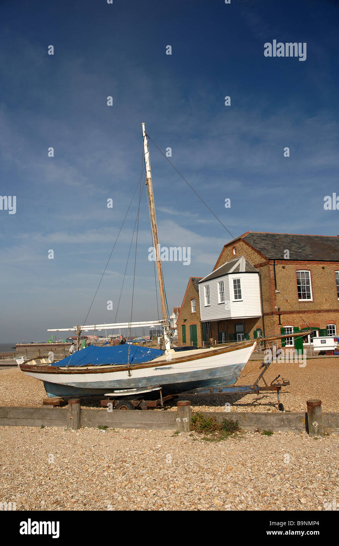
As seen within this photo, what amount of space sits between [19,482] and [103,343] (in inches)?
2156

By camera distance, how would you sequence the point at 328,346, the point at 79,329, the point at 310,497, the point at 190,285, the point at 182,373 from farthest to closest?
the point at 190,285
the point at 328,346
the point at 79,329
the point at 182,373
the point at 310,497

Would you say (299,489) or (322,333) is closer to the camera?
(299,489)

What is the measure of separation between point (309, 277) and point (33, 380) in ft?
75.1

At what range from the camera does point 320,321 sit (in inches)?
1113

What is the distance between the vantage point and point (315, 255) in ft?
98.5

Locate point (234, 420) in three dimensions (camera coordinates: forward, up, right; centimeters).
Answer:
(838, -361, 160)

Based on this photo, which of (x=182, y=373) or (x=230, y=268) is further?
(x=230, y=268)

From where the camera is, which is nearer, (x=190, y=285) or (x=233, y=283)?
(x=233, y=283)

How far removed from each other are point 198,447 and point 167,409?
4.61 meters

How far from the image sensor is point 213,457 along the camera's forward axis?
7129 mm

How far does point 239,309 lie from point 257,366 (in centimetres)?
778

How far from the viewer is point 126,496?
227 inches

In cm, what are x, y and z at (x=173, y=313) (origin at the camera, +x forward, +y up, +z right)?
(7200, -856, 83)

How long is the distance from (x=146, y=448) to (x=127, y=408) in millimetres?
3164

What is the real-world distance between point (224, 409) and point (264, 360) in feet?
35.9

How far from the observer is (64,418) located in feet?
30.7

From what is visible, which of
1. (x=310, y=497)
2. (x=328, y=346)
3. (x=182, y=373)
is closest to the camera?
(x=310, y=497)

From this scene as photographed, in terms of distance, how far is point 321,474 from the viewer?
617cm

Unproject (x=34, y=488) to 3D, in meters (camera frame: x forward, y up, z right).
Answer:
(6.28, -3.96, -2.48)

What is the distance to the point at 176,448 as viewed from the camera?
7750 millimetres

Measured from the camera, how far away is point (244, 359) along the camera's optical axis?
11.5m

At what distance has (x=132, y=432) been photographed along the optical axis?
898cm
